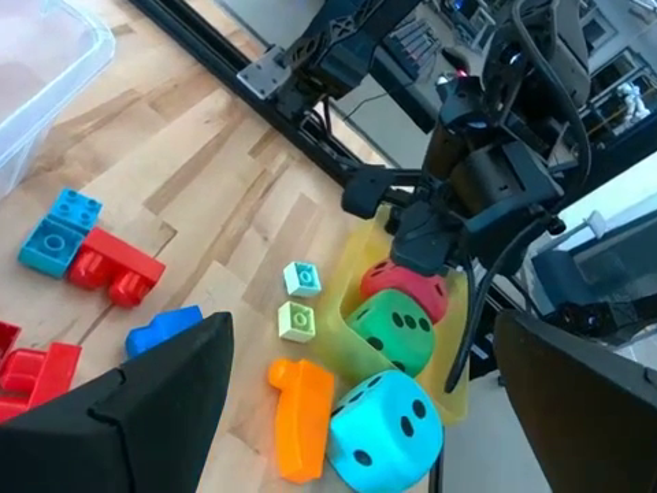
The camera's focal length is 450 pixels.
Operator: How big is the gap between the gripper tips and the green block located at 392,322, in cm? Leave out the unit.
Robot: 34.4
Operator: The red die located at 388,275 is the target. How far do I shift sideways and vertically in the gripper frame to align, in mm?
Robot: right by 56, down by 140
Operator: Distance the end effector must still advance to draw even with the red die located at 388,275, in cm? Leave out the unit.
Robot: 35.9
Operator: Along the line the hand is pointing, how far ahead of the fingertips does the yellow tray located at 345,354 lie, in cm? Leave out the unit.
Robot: 28.2
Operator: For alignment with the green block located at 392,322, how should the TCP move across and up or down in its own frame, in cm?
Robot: right by 5.4, down by 16.4
